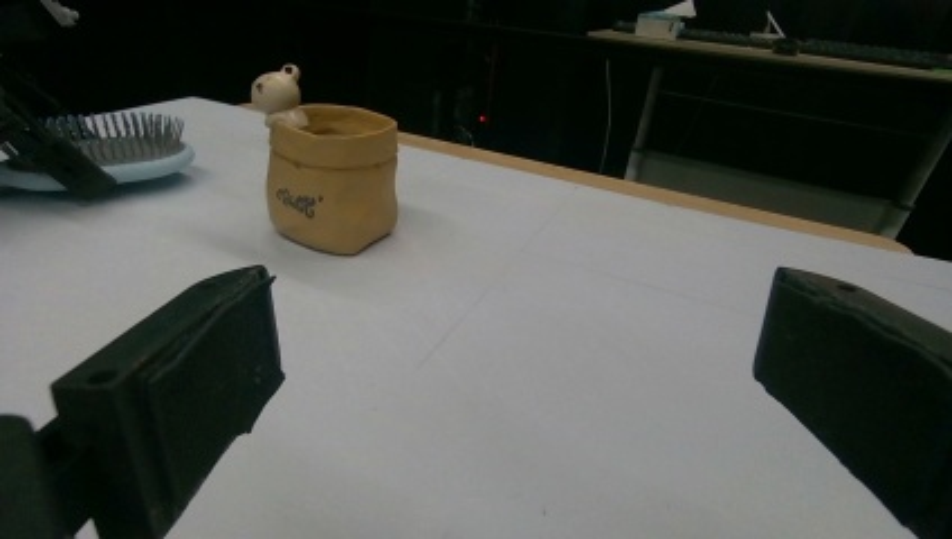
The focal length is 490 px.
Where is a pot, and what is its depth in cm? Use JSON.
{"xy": [335, 183], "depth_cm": 28.5}
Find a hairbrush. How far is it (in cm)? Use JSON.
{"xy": [120, 140], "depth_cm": 36.9}
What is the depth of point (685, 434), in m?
0.21
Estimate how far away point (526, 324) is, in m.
0.27
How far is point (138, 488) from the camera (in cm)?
5.6
